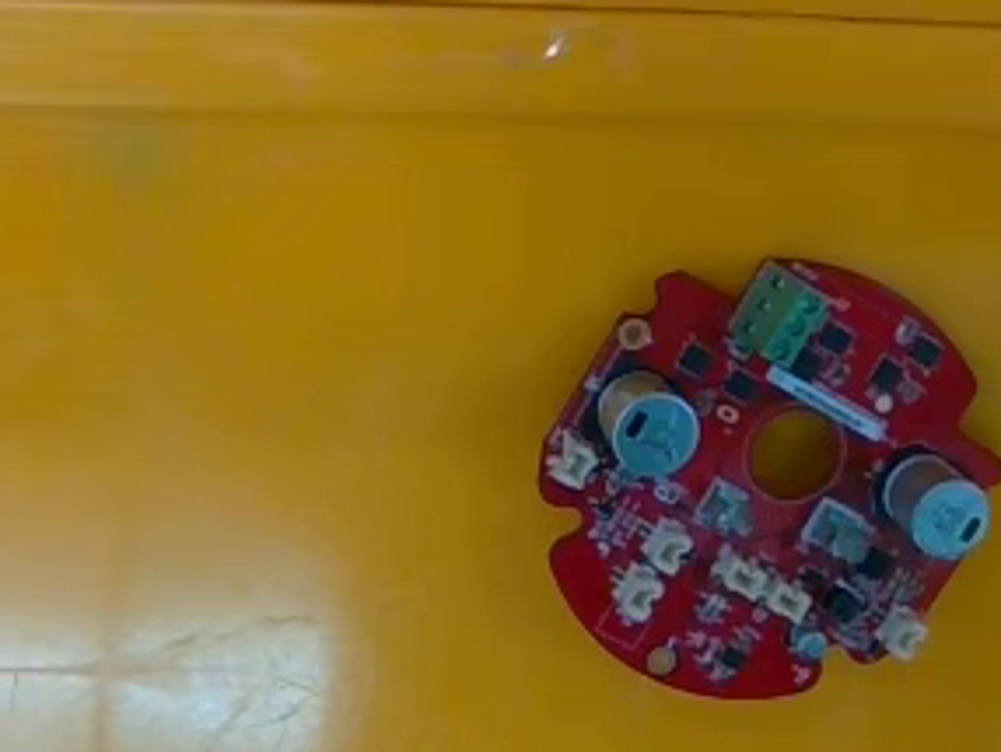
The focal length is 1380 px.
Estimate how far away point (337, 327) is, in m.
0.26
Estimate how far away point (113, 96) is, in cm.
18.3
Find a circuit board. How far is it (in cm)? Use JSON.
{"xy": [673, 547], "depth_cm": 27.0}
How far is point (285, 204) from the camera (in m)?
0.26
